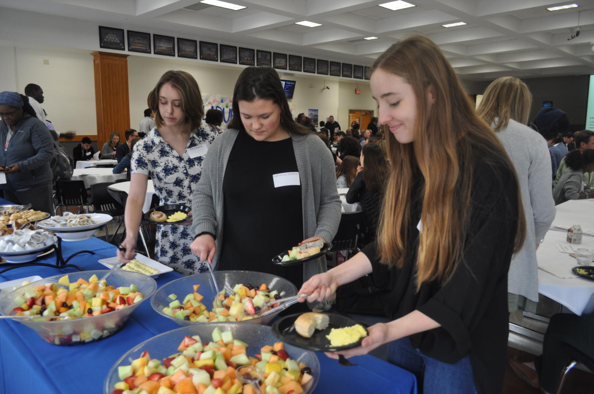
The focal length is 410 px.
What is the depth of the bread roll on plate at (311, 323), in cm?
82.7
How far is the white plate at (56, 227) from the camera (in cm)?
181.6
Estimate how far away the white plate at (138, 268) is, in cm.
166.9
